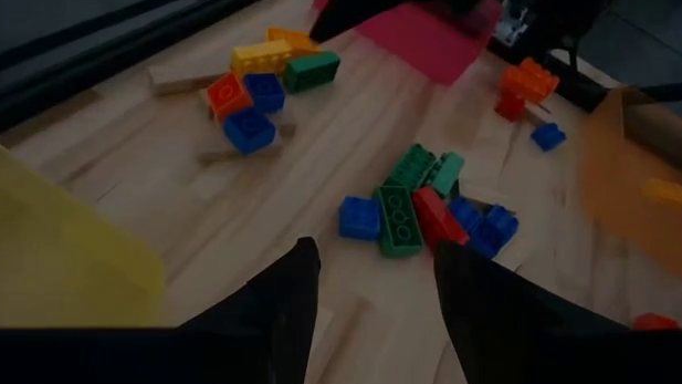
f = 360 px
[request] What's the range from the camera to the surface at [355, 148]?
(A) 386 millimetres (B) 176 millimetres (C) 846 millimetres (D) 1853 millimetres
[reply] A
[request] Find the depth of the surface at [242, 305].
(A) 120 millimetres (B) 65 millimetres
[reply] B
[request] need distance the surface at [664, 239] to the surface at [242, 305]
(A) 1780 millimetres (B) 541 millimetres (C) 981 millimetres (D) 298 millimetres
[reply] B
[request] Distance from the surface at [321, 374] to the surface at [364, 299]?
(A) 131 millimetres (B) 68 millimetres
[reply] B
